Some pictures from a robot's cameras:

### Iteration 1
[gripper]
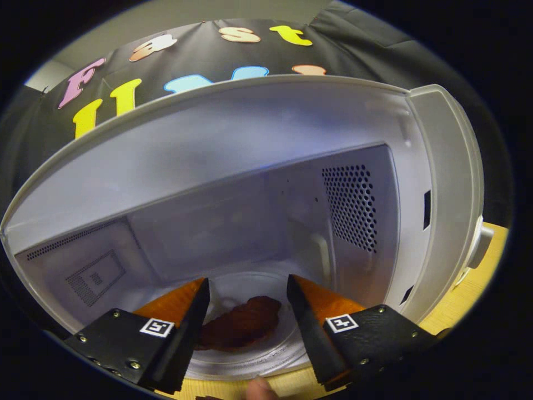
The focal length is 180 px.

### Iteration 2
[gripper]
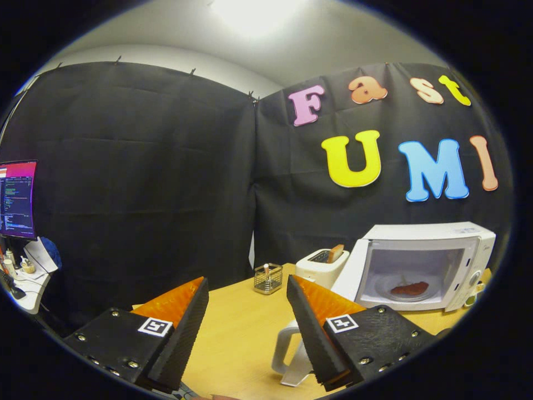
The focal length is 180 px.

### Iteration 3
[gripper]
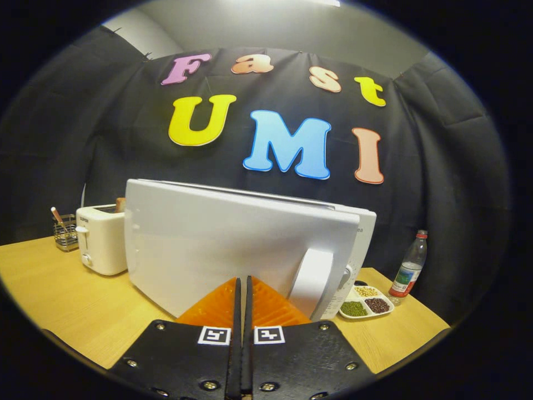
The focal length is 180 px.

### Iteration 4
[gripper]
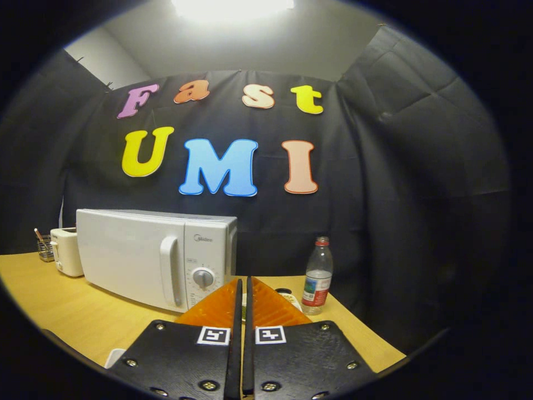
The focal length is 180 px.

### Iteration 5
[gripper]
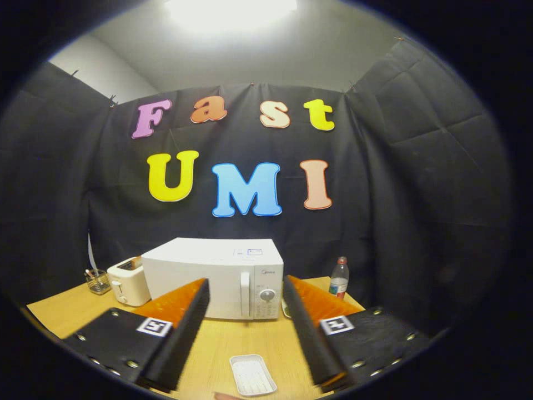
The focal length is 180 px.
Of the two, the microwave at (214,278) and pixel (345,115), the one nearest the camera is the microwave at (214,278).
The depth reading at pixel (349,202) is 88.5 cm.
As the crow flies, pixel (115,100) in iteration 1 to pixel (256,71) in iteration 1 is 47.1 cm.
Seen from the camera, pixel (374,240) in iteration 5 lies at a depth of 78.3 cm.
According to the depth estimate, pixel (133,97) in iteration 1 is 35.1 cm from the camera.
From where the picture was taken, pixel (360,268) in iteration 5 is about 81.5 cm away.
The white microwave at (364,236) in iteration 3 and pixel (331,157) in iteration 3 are 52.5 cm apart.
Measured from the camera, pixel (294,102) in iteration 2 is 100.1 cm away.
